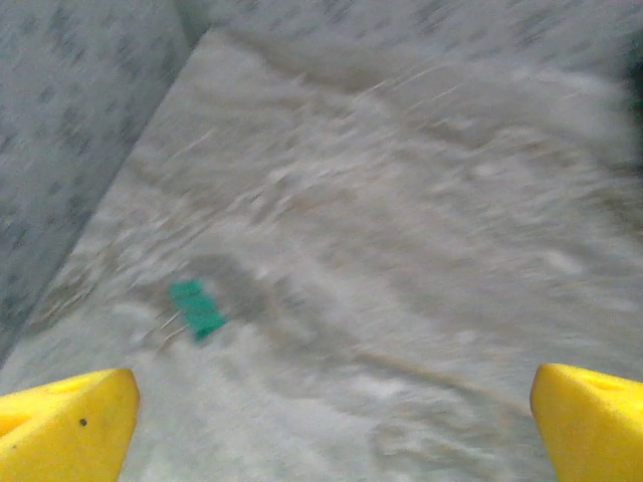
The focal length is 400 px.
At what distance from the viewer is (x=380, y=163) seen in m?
0.40

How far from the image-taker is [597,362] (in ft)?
0.99

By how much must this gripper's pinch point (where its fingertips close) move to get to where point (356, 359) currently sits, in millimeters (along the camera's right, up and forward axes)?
(22, -58, 215)

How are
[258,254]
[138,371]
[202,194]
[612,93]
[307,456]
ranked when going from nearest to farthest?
[307,456] < [138,371] < [258,254] < [202,194] < [612,93]

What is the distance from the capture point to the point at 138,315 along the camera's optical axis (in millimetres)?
331

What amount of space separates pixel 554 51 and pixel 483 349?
376 millimetres

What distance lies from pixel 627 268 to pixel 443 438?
220 mm

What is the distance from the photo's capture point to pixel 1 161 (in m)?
0.33

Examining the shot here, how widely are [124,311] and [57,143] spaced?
0.599ft

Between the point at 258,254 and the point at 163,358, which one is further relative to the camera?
the point at 258,254

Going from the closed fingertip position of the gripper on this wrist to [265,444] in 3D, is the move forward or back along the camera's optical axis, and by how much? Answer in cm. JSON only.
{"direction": "forward", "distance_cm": 18.9}

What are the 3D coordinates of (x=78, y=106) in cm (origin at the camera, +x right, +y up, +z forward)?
(-24.9, 13.6, 39.2)

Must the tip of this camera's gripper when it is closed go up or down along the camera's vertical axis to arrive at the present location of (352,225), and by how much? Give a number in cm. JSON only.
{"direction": "up", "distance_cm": 5.0}

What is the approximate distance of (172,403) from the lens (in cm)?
29.7

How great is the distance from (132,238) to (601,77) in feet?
1.78

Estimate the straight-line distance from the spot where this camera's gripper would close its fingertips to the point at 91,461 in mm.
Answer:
51

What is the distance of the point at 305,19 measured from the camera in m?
0.50

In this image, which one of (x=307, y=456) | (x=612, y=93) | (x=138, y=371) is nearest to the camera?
(x=307, y=456)

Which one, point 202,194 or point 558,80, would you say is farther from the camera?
point 558,80

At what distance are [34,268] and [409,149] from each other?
15.28 inches

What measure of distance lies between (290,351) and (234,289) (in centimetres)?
7.4

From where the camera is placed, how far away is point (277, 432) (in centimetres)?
28.5

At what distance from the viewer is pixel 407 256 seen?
0.35 metres

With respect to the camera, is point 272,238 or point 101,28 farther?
point 101,28

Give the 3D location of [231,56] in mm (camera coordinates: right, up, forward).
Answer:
(-118, 231, 489)

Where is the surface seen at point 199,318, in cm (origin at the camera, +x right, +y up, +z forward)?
(-10.4, -6.3, 32.3)

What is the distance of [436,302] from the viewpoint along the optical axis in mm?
329
